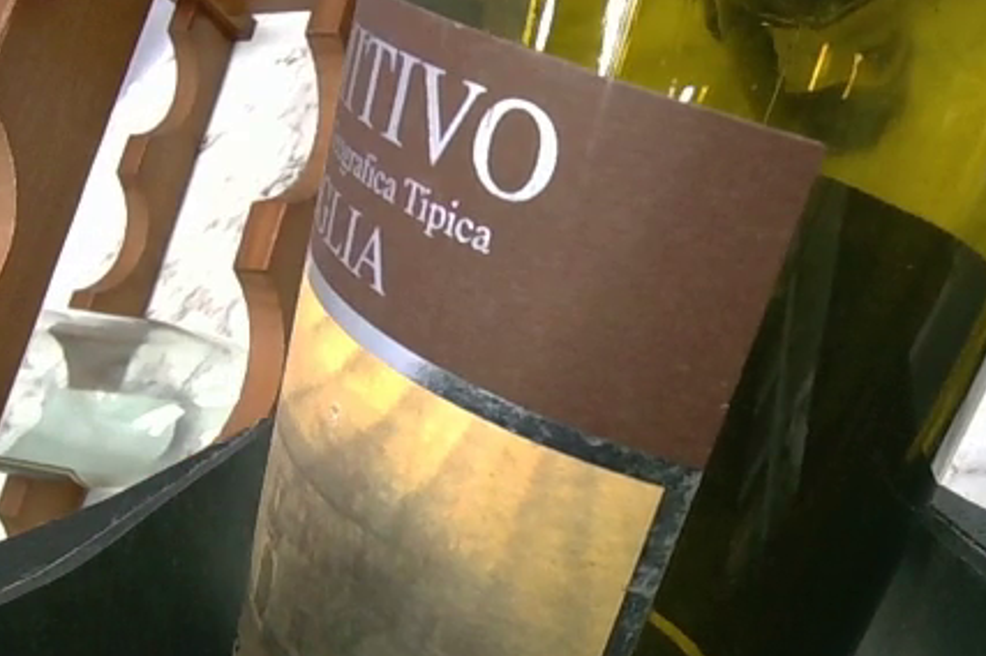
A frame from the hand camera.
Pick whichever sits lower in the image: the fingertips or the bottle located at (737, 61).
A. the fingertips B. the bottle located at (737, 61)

A

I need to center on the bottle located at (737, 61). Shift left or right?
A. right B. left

A

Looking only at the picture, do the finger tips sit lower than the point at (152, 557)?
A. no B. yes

A

